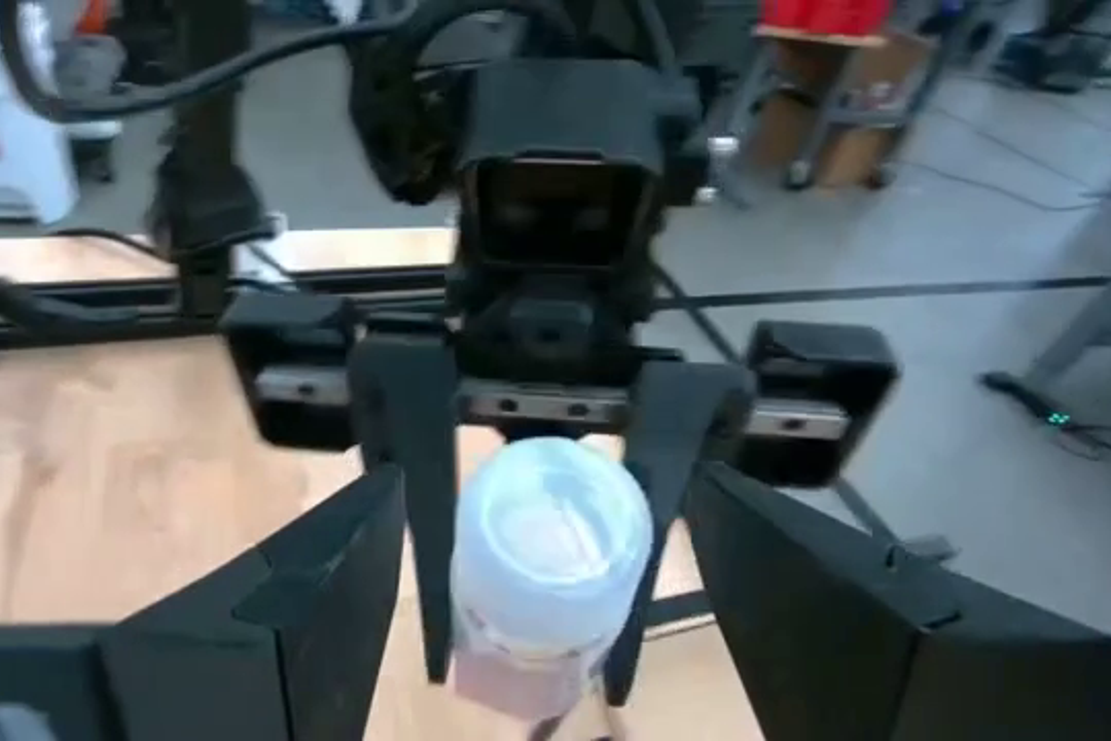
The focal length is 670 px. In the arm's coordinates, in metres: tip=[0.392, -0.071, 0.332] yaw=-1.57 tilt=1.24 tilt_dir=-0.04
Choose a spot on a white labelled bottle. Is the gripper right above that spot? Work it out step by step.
White labelled bottle: pixel (552, 527)
Going straight down, the gripper lands at: (544, 487)
Gap right in the picture: about 0.001 m
Gap up in the picture: about -0.007 m
Picture right, in the arm's axes = (cos(yaw), sin(yaw)) = (cos(-1.57), sin(-1.57)) = (0.001, -1.000)
Picture up, in the arm's axes = (-sin(yaw), cos(yaw)) = (1.000, 0.001)
Move = gap right * picture right + gap up * picture up = 0.001 * (0.001, -1.000) + (-0.007) * (1.000, 0.001) = (-0.007, -0.001) m
Goal = tip + move = (0.392, -0.071) + (-0.007, -0.001) = (0.385, -0.072) m
Length of the move = sqrt((-0.007)^2 + (-0.001)^2) = 0.007 m
Lined up (within 0.02 m)? 0.007 < 0.02, so yes
